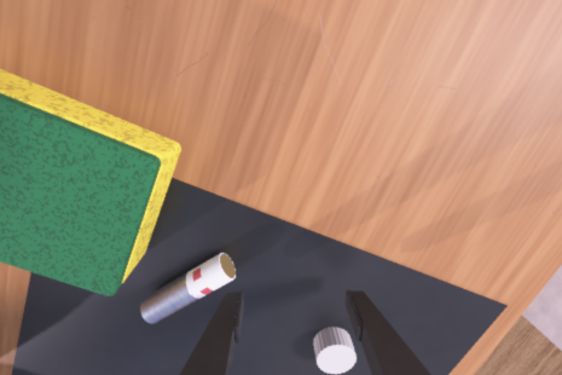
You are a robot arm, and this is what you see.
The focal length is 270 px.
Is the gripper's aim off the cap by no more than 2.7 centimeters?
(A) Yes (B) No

(B) No

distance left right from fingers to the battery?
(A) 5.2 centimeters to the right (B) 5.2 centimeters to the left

(B) 5.2 centimeters to the left

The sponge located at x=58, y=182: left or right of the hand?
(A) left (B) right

(A) left

